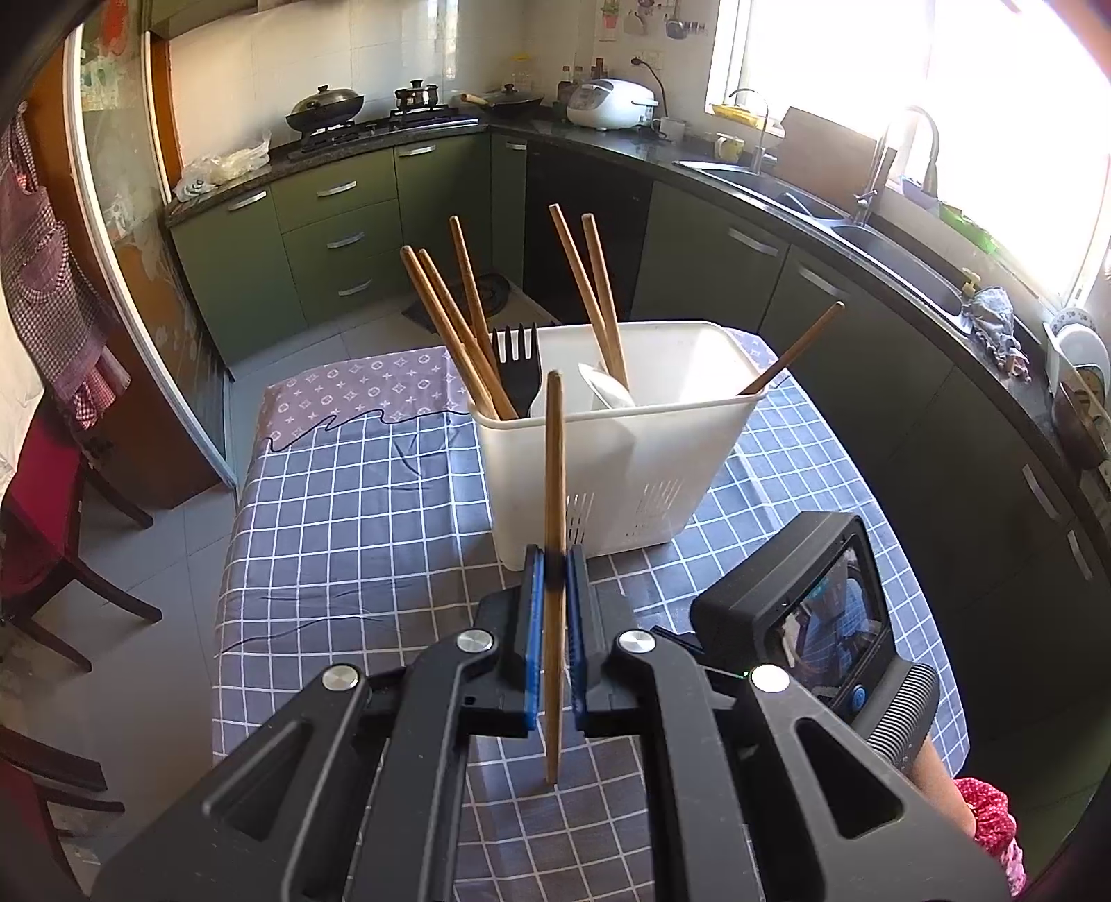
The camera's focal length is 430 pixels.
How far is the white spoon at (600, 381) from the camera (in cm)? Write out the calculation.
True size ≈ 2.7 cm
Edges: (584, 364), (625, 408)
Size in pixels = √((625 - 584)² + (408 - 364)²) = 60 px
Depth = focal length · true size / size in pixels = 430 · 2.7 / 60 = 19.4 cm
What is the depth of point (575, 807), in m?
0.192
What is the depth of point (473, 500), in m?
0.329
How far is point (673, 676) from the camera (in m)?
0.068
